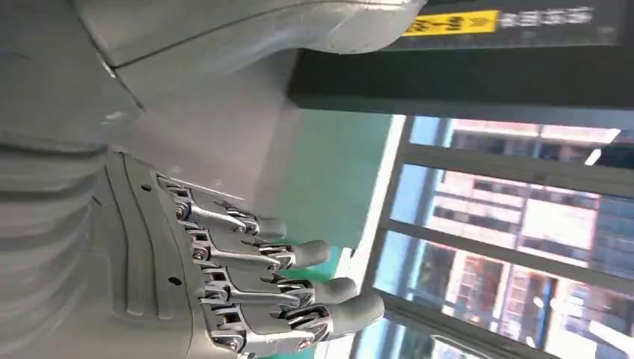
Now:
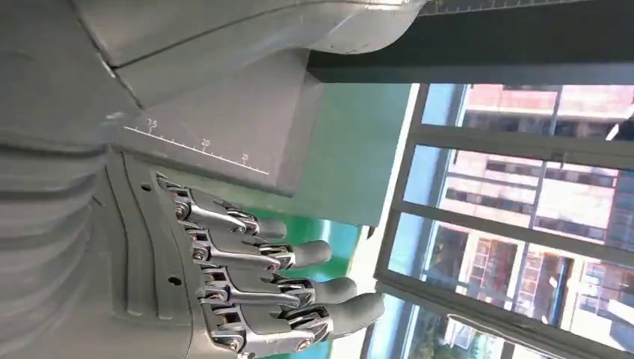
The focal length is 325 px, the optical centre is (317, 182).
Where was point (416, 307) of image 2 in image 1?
[402, 327]
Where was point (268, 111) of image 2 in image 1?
[245, 134]
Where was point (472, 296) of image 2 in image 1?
[457, 316]
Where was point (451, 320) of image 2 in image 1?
[436, 341]
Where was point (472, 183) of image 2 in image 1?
[459, 202]
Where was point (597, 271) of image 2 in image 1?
[581, 292]
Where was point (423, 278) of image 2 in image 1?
[409, 297]
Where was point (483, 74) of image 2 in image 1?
[452, 106]
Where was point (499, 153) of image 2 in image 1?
[485, 175]
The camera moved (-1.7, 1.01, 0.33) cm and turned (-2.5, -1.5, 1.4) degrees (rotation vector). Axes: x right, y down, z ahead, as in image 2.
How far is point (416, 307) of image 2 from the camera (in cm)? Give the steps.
Match in image 1: (402, 327)
Lens distortion: small
Without the rotation = (402, 327) rotated by (2.5, 1.5, -1.4) degrees = (413, 309)
Shift in x = 413 - 416 = -3 px, too small to triangulate
Depth ≈ 202.6 cm
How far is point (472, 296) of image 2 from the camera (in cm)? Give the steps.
Match in image 1: (457, 316)
Lens distortion: small
Without the rotation = (457, 316) rotated by (2.5, 1.5, -1.4) degrees = (468, 298)
Shift in x = 468 - 472 = -4 px, too small to triangulate
Depth ≈ 192.9 cm
